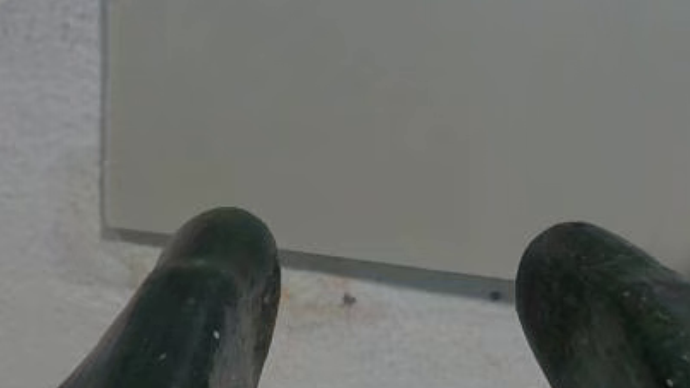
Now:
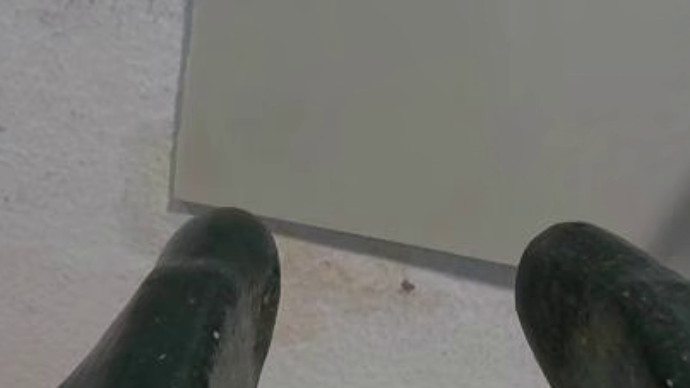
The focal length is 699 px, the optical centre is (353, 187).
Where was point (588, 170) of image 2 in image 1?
[516, 172]
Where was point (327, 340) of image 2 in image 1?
[274, 360]
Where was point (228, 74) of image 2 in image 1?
[150, 97]
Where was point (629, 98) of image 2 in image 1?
[550, 98]
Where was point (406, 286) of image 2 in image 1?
[348, 299]
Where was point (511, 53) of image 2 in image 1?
[430, 61]
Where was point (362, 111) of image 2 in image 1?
[287, 127]
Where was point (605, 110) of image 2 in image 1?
[527, 111]
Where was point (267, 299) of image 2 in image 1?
on the gripper
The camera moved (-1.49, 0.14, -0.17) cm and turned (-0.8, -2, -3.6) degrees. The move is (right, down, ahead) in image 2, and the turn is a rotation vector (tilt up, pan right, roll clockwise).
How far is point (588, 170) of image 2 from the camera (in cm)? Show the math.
In image 1: (516, 172)
Lens distortion: small
Corrected for the turn = (516, 172) rotated by (0.8, 2, 3.6) degrees = (543, 173)
Disparity in x = 543 - 588 = -45 px
Pixels from centre = 543 - 353 = 190 px
Depth = (focal length * move right - pixels from centre * move ahead) / disparity = (699 * (-1.49) - 190 * (-0.17)) / (-45) = (-1041.51 - (-32.3)) / (-45) = -1009.21 / (-45) = 22.4 cm
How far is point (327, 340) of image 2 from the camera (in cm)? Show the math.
In image 1: (274, 360)
Lens distortion: small
Corrected for the turn = (274, 360) rotated by (0.8, 2, 3.6) degrees = (289, 345)
Disparity in x = 289 - 327 = -38 px
Pixels from centre = 289 - 353 = -64 px
Depth = (focal length * move right - pixels from centre * move ahead) / disparity = (699 * (-1.49) - (-64) * (-0.17)) / (-38) = (-1041.51 - 10.88) / (-38) = -1052.39 / (-38) = 27.7 cm
